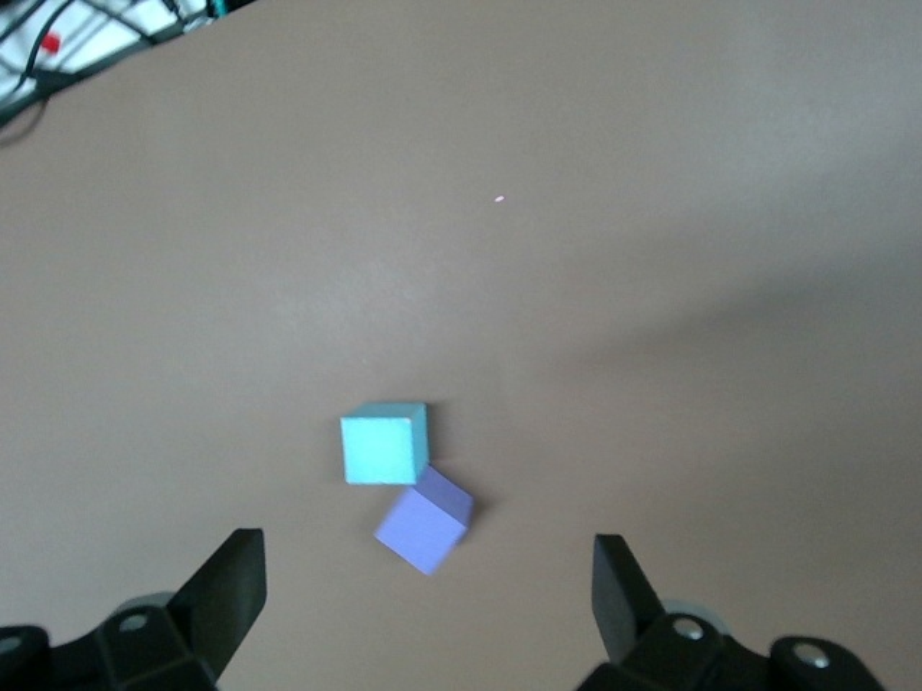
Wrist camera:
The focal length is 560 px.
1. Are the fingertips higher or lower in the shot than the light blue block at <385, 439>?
The fingertips are lower in the shot.
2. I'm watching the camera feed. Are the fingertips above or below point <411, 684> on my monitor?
In the photo, the fingertips are above point <411, 684>.
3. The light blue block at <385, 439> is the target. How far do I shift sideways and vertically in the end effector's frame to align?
Move the gripper 5.9 centimeters left and 4.1 centimeters down.
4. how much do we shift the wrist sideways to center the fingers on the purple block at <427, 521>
Probably 2.4 centimeters left.
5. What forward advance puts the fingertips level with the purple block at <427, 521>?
Still 31.2 centimeters.
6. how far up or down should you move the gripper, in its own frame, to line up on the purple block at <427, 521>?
For the arm to point straight at the purple block at <427, 521>, its up/down shift in gripper coordinates is 11.3 centimeters down.
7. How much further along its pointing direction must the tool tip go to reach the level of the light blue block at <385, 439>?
About 31.4 centimeters along the axis.
